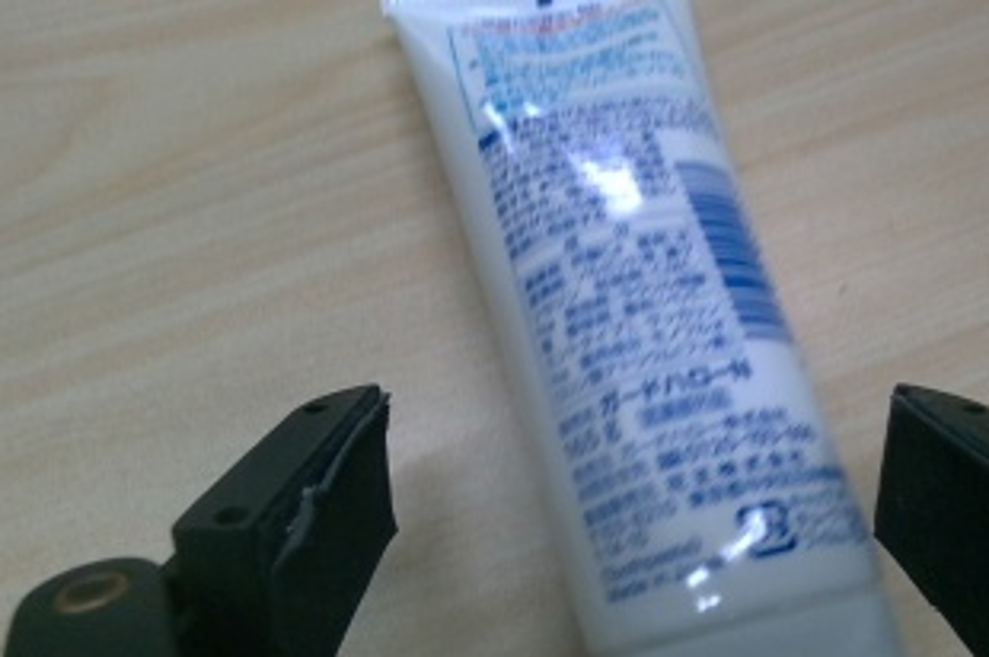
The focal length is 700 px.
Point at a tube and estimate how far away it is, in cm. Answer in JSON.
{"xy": [642, 368], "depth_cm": 8.8}
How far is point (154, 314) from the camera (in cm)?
12.4
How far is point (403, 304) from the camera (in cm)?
12.7
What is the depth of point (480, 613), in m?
0.11
